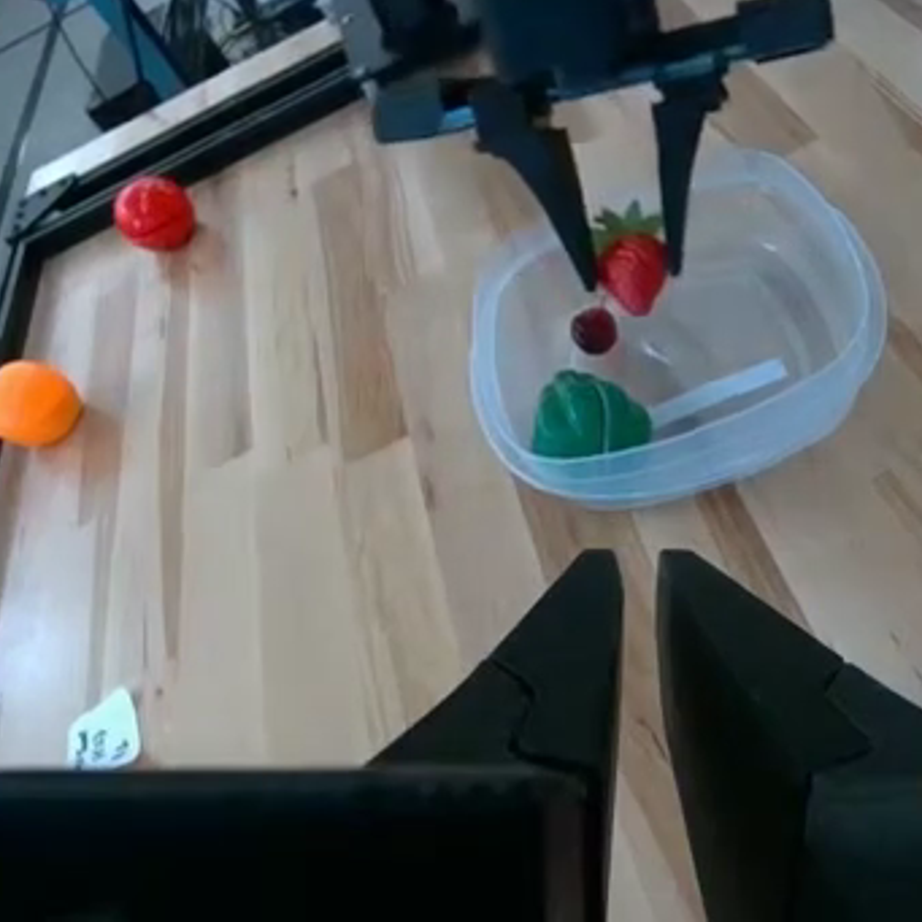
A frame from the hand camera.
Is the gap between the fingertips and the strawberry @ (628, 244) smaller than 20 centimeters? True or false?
false
